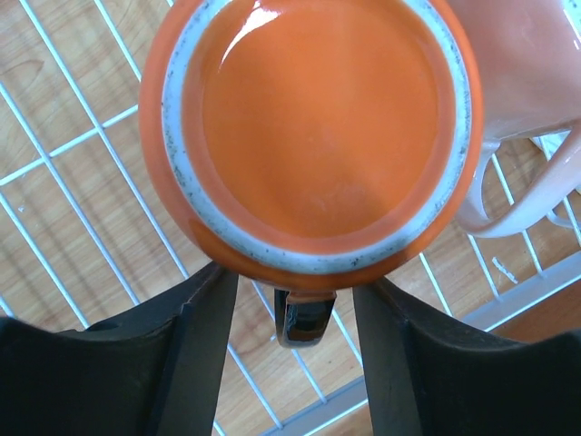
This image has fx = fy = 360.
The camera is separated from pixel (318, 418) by 6.9 inches.
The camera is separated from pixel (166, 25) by 2.9 inches.
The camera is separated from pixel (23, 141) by 7.5 inches.
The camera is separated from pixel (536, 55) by 3.4 inches.
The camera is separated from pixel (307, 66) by 3.1 inches.
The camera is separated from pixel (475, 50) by 3.9 inches.
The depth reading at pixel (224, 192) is 3.1 inches.
